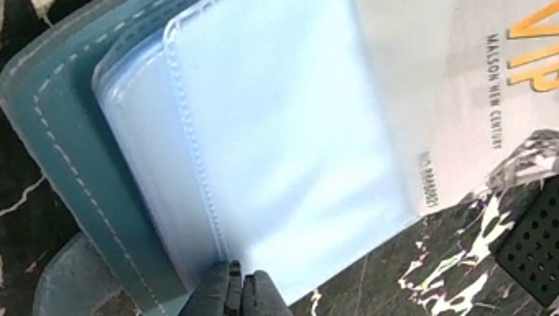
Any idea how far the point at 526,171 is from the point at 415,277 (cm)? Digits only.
7.0

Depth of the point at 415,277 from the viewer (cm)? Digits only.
22.5

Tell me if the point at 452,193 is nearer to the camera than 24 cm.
yes

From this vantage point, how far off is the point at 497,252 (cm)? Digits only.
25.2

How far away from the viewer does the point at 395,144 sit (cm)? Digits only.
14.3

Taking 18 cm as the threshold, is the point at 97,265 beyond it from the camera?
no

